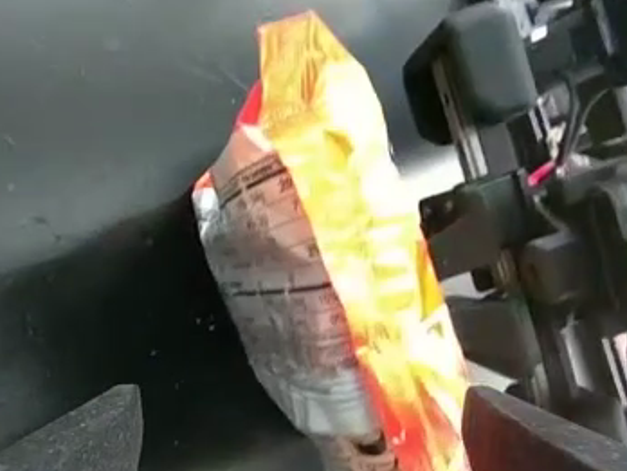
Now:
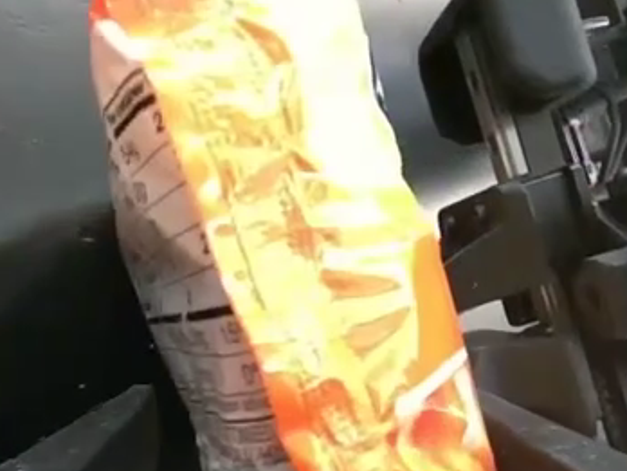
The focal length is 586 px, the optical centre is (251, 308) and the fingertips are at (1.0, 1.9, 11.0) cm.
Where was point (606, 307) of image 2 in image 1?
[541, 280]
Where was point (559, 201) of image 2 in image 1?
[509, 197]
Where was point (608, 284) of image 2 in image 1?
[542, 263]
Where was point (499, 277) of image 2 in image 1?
[465, 255]
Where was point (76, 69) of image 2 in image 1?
[144, 107]
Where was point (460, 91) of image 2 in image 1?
[435, 104]
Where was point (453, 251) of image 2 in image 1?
[430, 235]
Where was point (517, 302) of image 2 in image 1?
[482, 272]
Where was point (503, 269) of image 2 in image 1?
[467, 250]
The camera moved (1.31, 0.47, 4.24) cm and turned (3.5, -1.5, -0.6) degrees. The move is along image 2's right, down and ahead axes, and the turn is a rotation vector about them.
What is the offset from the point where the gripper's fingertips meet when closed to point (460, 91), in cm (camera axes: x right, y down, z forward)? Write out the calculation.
Match in image 1: (435, 104)
Lens distortion: small
Corrected for the turn = (435, 104) rotated by (-3.5, 1.5, 0.6) degrees = (450, 144)
Shift in y = 144 - 91 = 53 px
Pixels from centre = 144 - 308 = -164 px
Depth = (focal length * move down - pixels from centre * move ahead) / shift = (586 * 0.47 - (-164) * 4.24) / 53 = (275.42 - (-695.36)) / 53 = 970.78 / 53 = 18.3 cm
Right of the camera = (x - centre x) * depth / focal length = (460 - 251) * 18.3 / 586 = 6.5 cm
Down from the camera = (y - centre y) * depth / focal length = (91 - 308) * 18.3 / 586 = -6.8 cm
Offset = (right, down, depth) - fingertips = (6.5, -6.8, 18.3) - (1.0, 1.9, 11.0) = (5.5, -8.7, 7.3) cm
Is that point where the fingertips would close? no
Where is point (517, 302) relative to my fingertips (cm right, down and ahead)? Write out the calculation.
Match in image 1: (482, 272)
Lens distortion: small, but the point shifts too little to triangulate reliably
Depth ≈ 16.9 cm
Right of the camera = (x - centre x) * depth / focal length = (517 - 251) * 16.9 / 586 = 7.7 cm
Down from the camera = (y - centre y) * depth / focal length = (302 - 308) * 16.9 / 586 = -0.2 cm
Offset = (right, down, depth) - fingertips = (7.7, -0.2, 16.9) - (1.0, 1.9, 11.0) = (6.7, -2.1, 5.9) cm
Is that point where the fingertips would close? no
